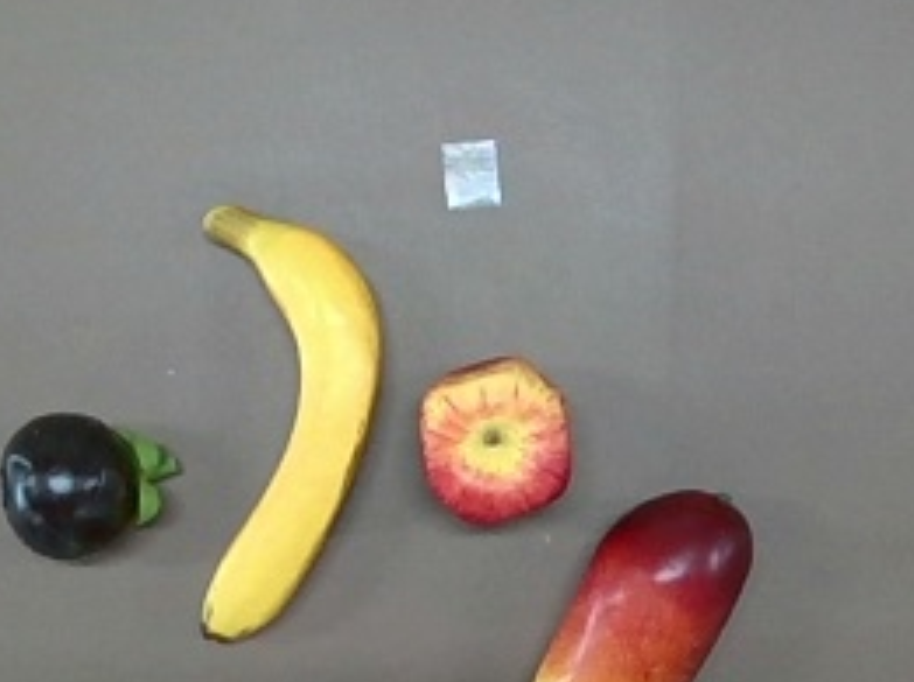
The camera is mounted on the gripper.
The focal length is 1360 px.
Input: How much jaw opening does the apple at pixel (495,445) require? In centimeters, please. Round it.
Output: Approximately 6 centimeters.
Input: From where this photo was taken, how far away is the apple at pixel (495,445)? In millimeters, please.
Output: Roughly 555 millimeters.
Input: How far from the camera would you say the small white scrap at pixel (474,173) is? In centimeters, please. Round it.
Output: Maybe 61 centimeters.
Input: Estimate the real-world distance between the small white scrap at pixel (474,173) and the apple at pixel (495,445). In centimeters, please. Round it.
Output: Straight line: 13 centimeters.
